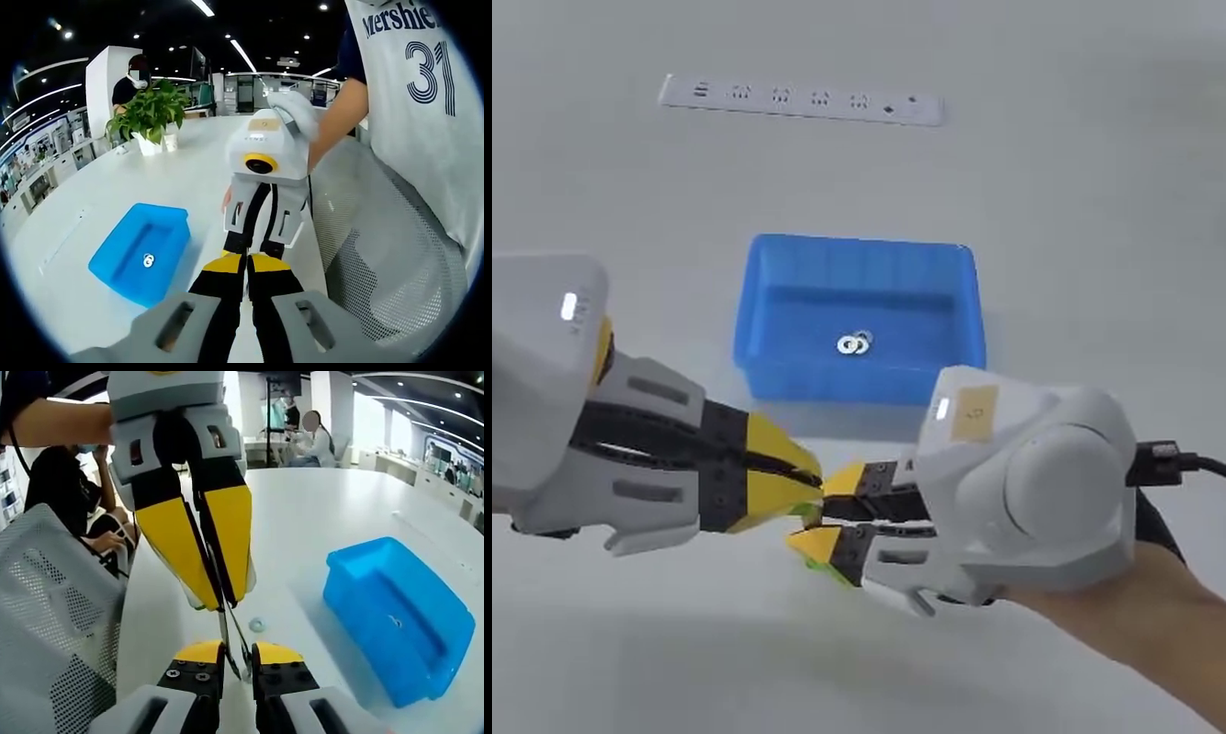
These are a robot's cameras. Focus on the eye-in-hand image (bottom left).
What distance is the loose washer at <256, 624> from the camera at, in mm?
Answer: 175 millimeters
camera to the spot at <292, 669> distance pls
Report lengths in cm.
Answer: 7.4 centimeters
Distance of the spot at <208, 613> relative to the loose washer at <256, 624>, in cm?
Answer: 5.0 centimeters
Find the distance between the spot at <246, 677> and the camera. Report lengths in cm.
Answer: 13.2 centimeters
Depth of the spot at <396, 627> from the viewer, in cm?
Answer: 9.9 centimeters
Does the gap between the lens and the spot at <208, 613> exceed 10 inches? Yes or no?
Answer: no
